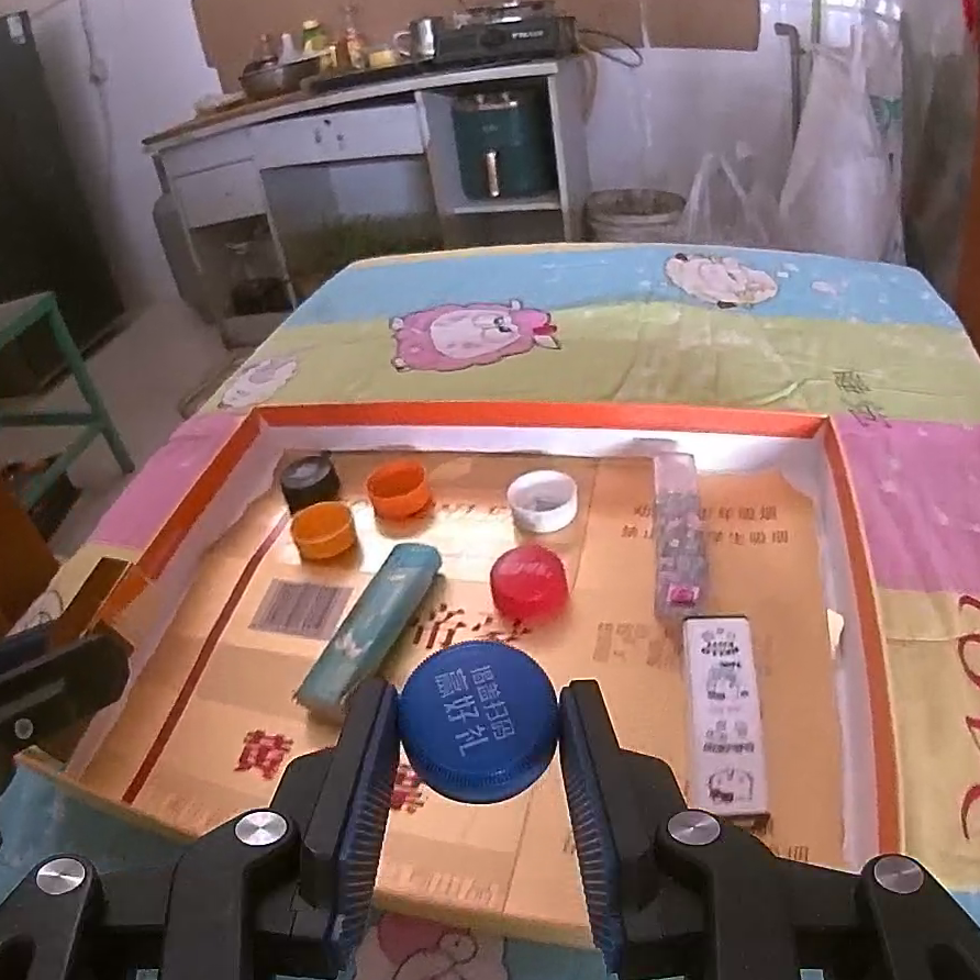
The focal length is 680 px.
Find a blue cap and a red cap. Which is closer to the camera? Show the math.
Blue cap: pixel (475, 710), depth ≈ 11.6 cm
Red cap: pixel (530, 586), depth ≈ 25.7 cm
Comparison: 11.6 < 25.7
Closer to the camera: blue cap
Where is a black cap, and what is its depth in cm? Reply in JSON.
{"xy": [310, 481], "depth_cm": 33.3}
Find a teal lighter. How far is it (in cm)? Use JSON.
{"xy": [401, 581], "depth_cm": 26.7}
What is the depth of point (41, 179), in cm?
196.6
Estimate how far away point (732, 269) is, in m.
0.491
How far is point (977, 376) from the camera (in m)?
0.349
